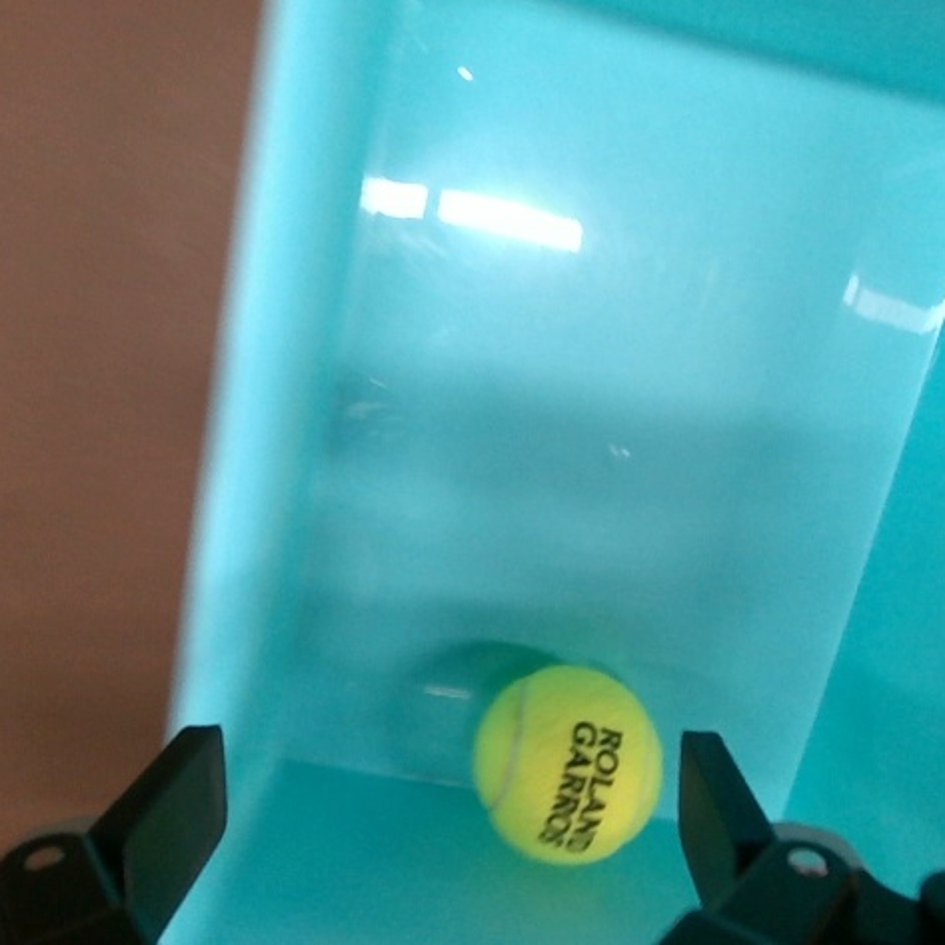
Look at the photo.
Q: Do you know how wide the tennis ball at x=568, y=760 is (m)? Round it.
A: 0.07 m
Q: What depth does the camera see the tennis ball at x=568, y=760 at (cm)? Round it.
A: 27 cm
